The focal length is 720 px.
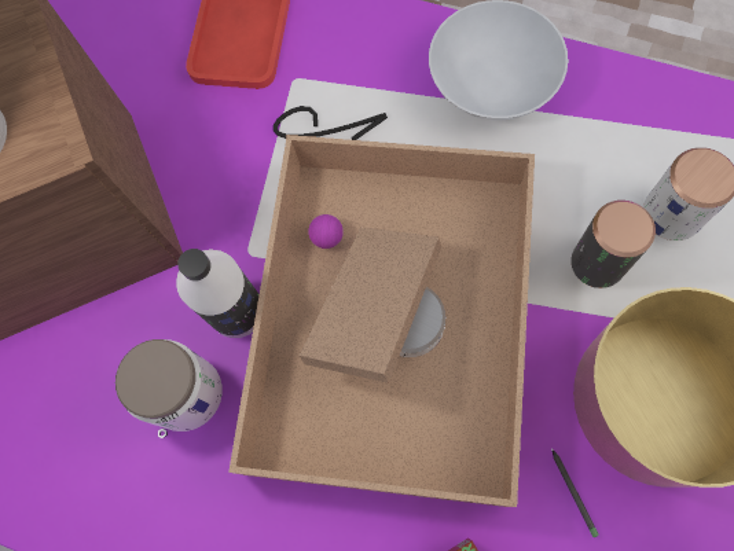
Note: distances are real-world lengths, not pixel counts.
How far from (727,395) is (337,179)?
534 mm

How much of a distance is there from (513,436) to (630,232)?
9.80 inches

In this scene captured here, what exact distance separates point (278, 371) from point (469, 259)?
0.889 ft

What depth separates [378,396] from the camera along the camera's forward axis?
2.759ft

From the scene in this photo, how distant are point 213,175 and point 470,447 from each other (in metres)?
0.478

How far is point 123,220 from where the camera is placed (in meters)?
0.761

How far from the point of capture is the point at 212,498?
32.34 inches

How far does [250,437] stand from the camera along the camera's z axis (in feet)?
2.658

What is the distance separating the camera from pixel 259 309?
808 mm

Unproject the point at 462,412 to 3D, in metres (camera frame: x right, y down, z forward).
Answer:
(0.111, 0.159, 0.829)

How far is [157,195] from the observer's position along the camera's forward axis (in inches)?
35.89

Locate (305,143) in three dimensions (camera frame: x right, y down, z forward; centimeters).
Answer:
(-7.5, -16.2, 87.6)

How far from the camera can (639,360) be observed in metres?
0.833

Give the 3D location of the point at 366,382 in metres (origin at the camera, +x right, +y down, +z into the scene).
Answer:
(-0.001, 0.127, 0.847)

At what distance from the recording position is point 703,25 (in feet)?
6.127

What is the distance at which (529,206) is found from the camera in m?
0.825
